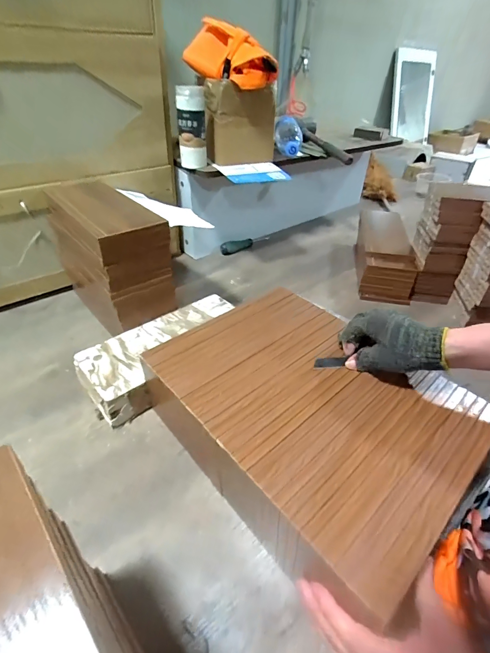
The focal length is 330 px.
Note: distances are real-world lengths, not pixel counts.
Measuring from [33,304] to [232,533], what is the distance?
2.153 ft

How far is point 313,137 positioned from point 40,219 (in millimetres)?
725

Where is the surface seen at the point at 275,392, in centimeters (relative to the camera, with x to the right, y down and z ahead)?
(3.9, 8.4, 42.3)

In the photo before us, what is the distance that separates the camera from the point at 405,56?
71.64 inches

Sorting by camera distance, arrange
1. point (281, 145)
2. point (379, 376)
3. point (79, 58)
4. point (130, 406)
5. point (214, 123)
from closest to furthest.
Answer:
point (379, 376) < point (130, 406) < point (79, 58) < point (214, 123) < point (281, 145)

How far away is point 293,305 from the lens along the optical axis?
1.896 feet

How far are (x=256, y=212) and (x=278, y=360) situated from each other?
706 millimetres

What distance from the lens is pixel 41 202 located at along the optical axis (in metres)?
0.65

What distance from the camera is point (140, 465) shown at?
458mm

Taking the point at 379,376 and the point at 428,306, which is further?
the point at 428,306

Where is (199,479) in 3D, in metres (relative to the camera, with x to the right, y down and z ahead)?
(-0.061, 0.204, 0.444)

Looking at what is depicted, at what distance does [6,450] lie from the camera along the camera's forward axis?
0.697 ft

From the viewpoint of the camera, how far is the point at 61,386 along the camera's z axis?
22.32 inches

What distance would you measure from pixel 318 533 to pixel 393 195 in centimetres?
140.1

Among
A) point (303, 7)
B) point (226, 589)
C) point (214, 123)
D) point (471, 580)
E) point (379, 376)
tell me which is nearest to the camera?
point (471, 580)

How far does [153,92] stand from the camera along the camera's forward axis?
2.252 ft

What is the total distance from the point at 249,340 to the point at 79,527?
31.4 centimetres

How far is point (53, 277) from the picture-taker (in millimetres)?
759

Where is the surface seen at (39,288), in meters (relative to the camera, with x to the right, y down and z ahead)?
(-0.465, -0.086, 0.752)

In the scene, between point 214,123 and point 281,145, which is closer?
point 214,123

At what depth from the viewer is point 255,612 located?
13.48 inches

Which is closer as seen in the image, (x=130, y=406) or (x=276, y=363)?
(x=276, y=363)

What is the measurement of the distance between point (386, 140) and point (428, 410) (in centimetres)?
99.3
